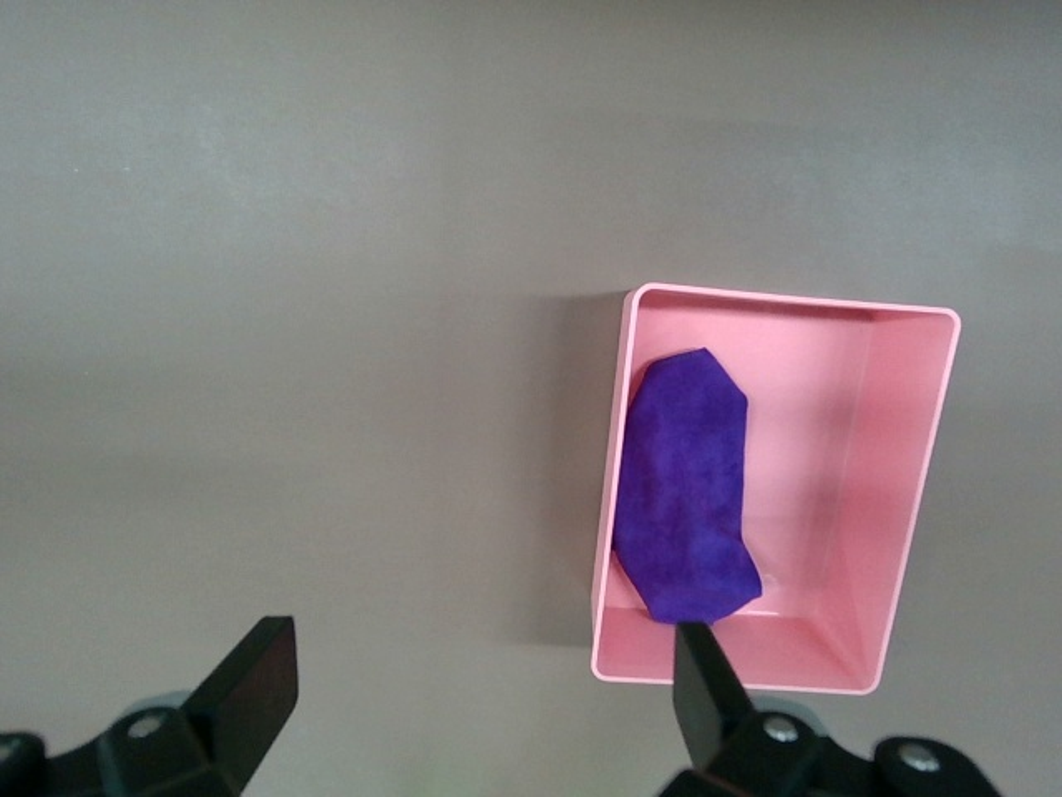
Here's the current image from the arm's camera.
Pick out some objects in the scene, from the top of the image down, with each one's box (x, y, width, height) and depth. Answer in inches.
- pink plastic bin: [592, 284, 367, 410]; 22.6 in
- purple cloth: [614, 349, 148, 274]; 22.4 in

